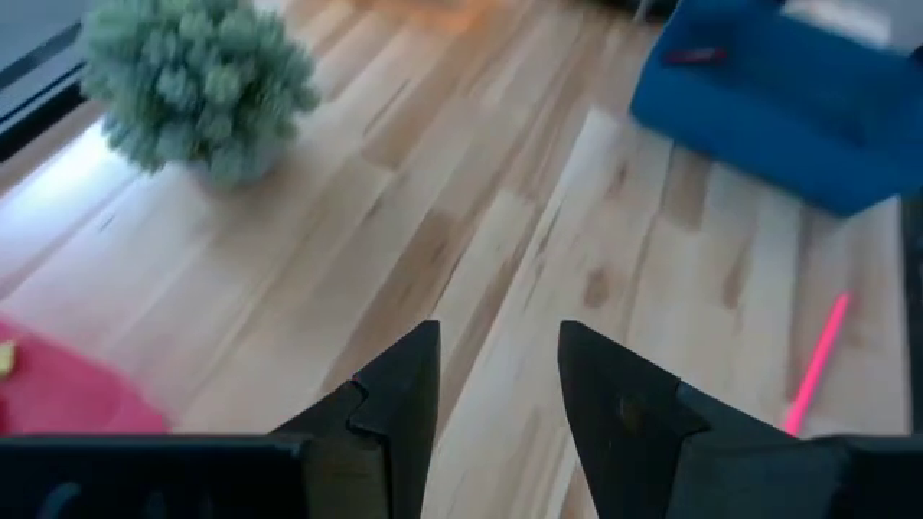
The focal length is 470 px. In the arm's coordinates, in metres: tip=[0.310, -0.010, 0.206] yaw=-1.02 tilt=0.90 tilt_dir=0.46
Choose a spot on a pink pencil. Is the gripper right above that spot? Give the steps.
Pink pencil: at (834, 322)
Where the gripper would land: (444, 471)
Gap right in the image ≈ 0.320 m
Gap up in the image ≈ 0.114 m
Image right, in the arm's axes = (cos(yaw), sin(yaw)) = (cos(-1.02), sin(-1.02)) = (0.523, -0.852)
Image up, in the arm's axes = (-sin(yaw), cos(yaw)) = (0.852, 0.523)
Move = gap right × image right + gap up × image up = 0.320 × (0.523, -0.852) + 0.114 × (0.852, 0.523) = (0.264, -0.213) m
Goal = tip + move = (0.310, -0.010) + (0.264, -0.213) = (0.574, -0.223) m
Length of the move = √(0.264² + (-0.213)²) = 0.339 m
Lined up (within 0.02 m)? 0.339 ≥ 0.02, so no
